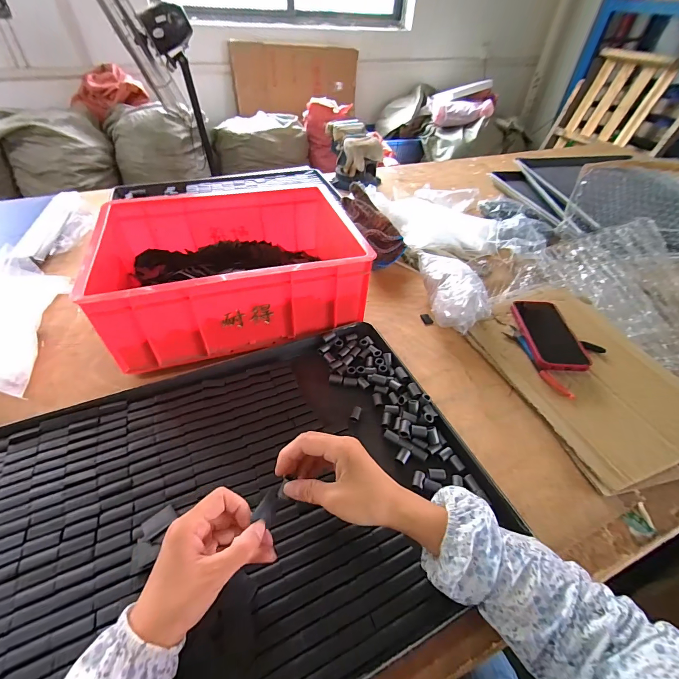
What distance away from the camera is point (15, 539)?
1.157 ft

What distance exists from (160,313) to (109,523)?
25.2 centimetres

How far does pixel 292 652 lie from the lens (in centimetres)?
30.9

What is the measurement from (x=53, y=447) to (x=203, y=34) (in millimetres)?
2604

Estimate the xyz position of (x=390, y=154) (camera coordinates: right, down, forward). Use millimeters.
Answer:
(366, -1311, 2453)

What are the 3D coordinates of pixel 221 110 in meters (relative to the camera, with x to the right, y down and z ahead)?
(-0.809, -1.562, 2.358)

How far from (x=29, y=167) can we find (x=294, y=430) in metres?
2.28

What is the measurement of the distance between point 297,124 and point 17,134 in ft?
4.75

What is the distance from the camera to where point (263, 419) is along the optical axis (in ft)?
1.54

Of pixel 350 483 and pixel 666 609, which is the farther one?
pixel 666 609

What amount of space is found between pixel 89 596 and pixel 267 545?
0.570ft

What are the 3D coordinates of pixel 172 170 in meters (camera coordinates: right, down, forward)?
(-0.990, -1.006, 2.052)

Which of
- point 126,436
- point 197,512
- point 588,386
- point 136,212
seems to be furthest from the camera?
point 136,212

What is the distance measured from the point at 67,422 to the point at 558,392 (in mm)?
692

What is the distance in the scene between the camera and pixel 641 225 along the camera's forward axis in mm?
740

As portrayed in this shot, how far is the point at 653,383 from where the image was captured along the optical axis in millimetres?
531

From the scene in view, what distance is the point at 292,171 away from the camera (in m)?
1.14

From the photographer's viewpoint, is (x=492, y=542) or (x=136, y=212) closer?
(x=492, y=542)

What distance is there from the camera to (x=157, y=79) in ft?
5.09

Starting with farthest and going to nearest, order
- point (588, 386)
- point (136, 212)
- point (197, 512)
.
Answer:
1. point (136, 212)
2. point (588, 386)
3. point (197, 512)

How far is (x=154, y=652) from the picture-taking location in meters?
0.24

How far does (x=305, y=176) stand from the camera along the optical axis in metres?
1.08

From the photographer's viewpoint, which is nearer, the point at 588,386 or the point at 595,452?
the point at 595,452
